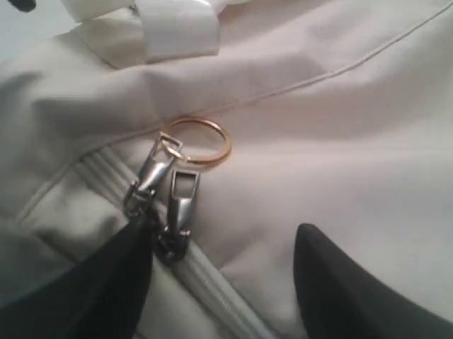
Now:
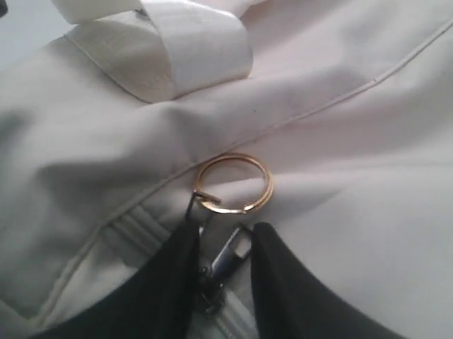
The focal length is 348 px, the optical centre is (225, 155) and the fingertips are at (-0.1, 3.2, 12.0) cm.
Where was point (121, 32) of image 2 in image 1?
[115, 27]
